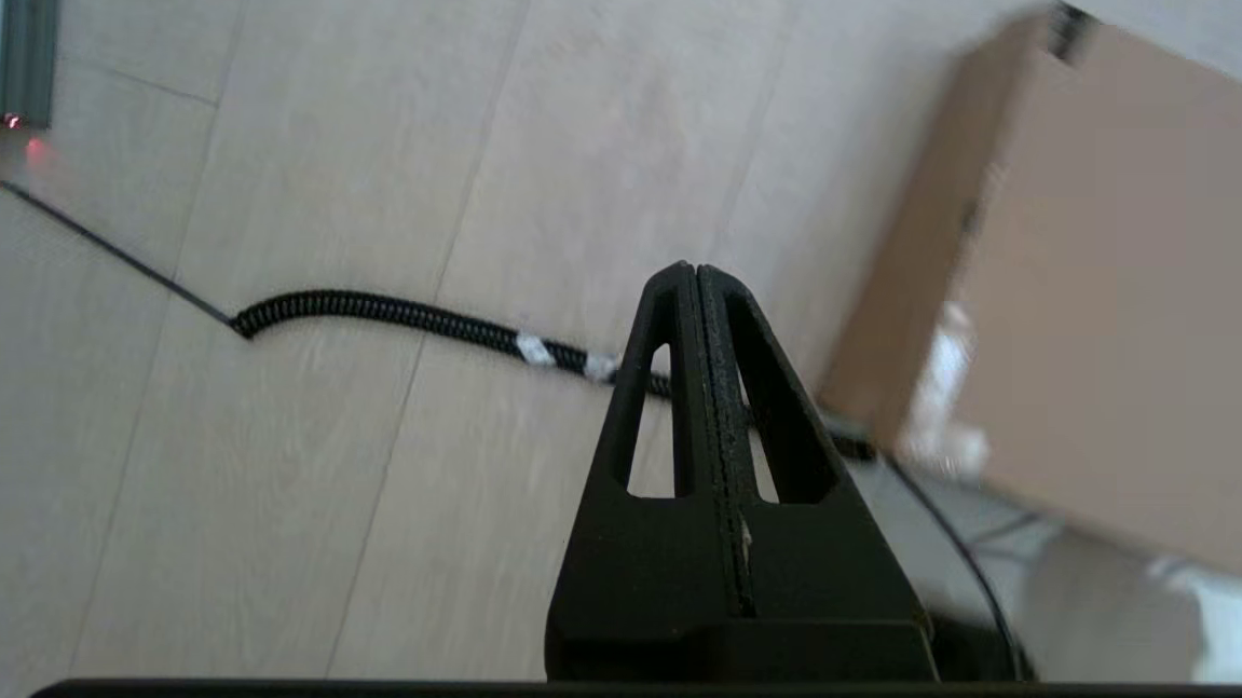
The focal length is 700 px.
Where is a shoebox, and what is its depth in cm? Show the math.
Pixel: (1141, 288)
Edge pixels: (1056, 513), (1237, 82)
Span in pixels = √((1237 - 1056)² + (513 - 82)²) = 467 px
Actual span ≈ 29.8 cm
Distance = focal length × actual span / span in pixels = 700 × 29.8 / 467 = 44.7 cm
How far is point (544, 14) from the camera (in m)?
0.539
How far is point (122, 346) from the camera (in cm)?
57.9
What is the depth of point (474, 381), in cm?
58.6
